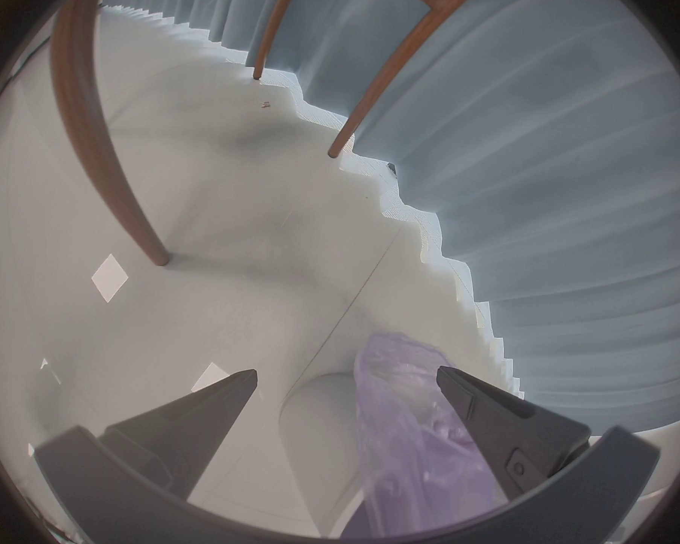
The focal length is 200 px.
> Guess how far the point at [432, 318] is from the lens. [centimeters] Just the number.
49.5
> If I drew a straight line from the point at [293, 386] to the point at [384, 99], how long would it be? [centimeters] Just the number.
57.4
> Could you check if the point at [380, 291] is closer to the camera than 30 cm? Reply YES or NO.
NO.
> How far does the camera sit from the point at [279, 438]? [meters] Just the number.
0.258
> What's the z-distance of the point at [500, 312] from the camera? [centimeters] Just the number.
58.5
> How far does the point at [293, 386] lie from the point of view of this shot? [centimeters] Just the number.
29.4
